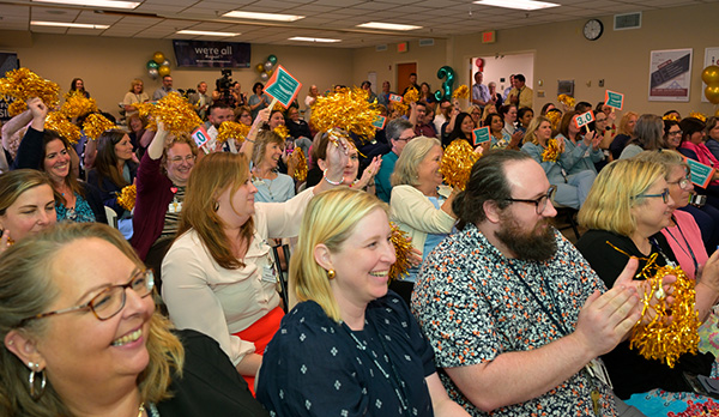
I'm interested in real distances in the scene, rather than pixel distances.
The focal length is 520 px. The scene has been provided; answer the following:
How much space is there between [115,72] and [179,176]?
12.4m

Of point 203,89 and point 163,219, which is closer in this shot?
point 163,219

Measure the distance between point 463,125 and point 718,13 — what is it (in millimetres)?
5085

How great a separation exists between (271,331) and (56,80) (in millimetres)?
14186

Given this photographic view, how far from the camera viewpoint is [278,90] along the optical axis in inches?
146

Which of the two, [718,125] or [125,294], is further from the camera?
[718,125]

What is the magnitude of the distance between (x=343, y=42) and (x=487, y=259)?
14.6 metres

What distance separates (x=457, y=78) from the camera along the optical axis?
44.9 ft

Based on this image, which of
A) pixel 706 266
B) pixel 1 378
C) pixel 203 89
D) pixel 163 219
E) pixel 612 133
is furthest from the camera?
pixel 203 89

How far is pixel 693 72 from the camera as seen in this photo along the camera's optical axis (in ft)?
30.2

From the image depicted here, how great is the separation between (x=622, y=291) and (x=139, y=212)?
2896 mm

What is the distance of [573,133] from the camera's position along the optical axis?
21.0 ft

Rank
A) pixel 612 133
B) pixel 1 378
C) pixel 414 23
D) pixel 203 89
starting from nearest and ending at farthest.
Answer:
pixel 1 378 → pixel 612 133 → pixel 414 23 → pixel 203 89

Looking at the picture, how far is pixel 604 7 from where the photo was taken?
927 cm

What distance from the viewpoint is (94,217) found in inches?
135

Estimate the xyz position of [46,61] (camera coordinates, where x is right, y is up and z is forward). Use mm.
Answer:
(-7985, 3740, 13289)

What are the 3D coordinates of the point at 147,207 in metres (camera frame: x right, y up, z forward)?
(-1.38, 0.00, 3.40)

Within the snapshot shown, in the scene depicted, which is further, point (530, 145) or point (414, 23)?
point (414, 23)

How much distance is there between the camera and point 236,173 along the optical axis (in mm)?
2199

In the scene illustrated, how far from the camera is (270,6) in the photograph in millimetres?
8922

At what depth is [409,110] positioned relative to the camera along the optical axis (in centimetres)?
879

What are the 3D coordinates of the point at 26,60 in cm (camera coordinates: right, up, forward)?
(-834, 371, 1308)

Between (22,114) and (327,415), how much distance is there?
435cm
